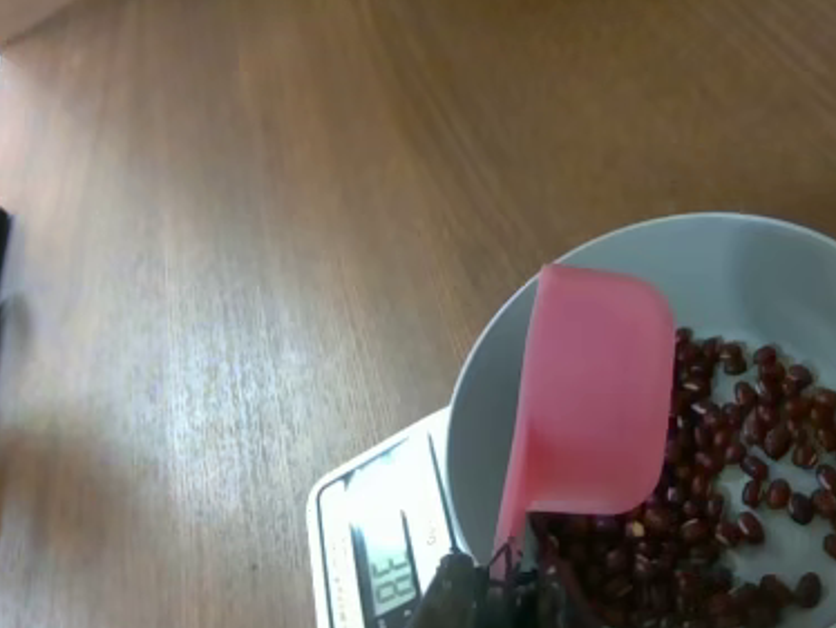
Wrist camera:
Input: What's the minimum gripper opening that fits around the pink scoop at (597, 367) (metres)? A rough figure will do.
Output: I'd put it at 0.02 metres.
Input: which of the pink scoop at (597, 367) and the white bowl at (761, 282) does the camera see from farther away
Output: The white bowl is deeper.
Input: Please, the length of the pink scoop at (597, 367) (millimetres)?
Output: Maybe 39 millimetres.
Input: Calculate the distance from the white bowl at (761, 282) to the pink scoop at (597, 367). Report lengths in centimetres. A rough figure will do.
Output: It comes to 11 centimetres.
